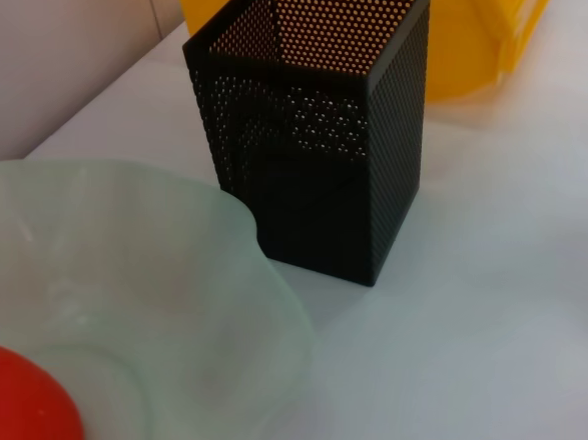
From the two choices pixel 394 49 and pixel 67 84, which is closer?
pixel 394 49

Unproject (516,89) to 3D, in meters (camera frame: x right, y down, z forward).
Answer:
(0.130, -0.077, 0.361)

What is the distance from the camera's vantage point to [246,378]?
219 mm

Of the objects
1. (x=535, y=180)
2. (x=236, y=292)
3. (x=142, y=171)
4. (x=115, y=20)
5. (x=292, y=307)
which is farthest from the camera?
(x=115, y=20)

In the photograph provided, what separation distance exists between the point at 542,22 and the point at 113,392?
35.0 centimetres

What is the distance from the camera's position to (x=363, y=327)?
25.7 cm

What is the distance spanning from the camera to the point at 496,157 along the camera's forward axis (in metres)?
0.322

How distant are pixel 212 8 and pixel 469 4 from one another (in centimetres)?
15.9

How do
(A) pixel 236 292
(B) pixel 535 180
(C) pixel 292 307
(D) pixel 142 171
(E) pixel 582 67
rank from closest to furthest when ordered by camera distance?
(C) pixel 292 307 < (A) pixel 236 292 < (D) pixel 142 171 < (B) pixel 535 180 < (E) pixel 582 67

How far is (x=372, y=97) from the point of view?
0.666 feet

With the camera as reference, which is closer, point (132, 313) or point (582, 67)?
point (132, 313)

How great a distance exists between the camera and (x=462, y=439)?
0.219 m

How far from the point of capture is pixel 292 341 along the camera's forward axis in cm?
20.0

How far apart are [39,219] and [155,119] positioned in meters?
0.129

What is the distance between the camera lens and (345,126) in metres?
0.212

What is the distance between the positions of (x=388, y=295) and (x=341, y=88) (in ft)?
0.341

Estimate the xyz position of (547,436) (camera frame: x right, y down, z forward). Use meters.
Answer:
(0.089, 0.077, 0.216)

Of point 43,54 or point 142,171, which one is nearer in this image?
point 142,171

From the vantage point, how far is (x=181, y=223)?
0.825 feet

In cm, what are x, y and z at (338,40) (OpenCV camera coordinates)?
(1.9, -7.9, 27.0)

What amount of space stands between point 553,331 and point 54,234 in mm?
214

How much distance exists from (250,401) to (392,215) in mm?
105

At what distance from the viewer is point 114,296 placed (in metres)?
0.273
